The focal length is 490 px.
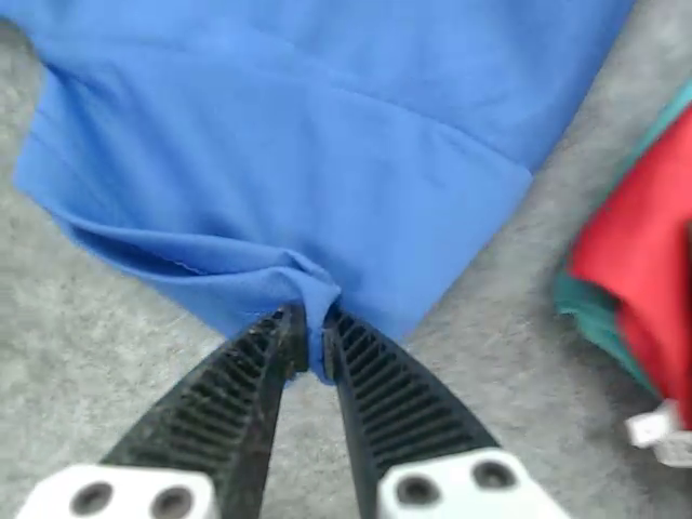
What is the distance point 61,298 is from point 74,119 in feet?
0.188

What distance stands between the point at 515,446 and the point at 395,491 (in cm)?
13.7

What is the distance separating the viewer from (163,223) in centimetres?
15.6

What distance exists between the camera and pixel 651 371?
0.479 ft

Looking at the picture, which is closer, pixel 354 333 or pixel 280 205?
pixel 354 333

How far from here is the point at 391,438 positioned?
0.290 ft

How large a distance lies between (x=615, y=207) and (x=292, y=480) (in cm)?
14.4

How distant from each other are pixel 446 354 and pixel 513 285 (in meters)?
0.034

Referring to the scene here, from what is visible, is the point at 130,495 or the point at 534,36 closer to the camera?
the point at 130,495

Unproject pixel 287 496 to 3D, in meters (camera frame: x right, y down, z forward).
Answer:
(-0.020, 0.091, 0.184)

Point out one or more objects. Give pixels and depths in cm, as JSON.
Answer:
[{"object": "blue shirt", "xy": [293, 141], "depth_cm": 15.4}]

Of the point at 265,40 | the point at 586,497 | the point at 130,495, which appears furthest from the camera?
the point at 586,497

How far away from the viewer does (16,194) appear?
0.151 m

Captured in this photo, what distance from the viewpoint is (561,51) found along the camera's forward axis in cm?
15.1

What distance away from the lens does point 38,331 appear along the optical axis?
0.161 m

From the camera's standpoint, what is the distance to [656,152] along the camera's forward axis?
144 mm

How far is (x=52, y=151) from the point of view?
0.475 ft

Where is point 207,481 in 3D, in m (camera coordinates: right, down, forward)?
(-0.020, 0.034, 0.075)
